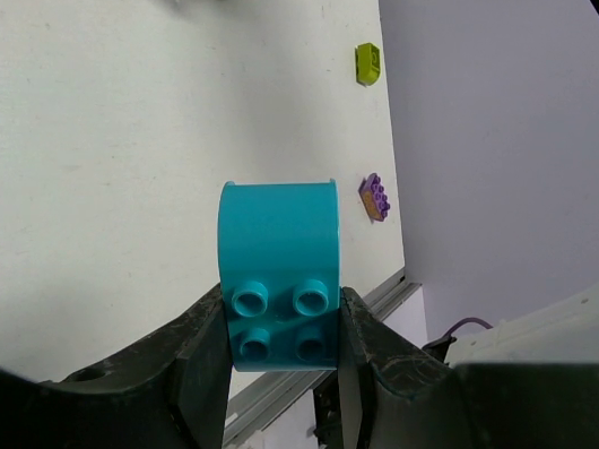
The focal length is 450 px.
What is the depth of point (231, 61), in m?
0.391
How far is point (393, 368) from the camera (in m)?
0.078
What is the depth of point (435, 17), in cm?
69.4
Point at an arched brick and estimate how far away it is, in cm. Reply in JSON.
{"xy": [279, 252], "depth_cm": 11.7}
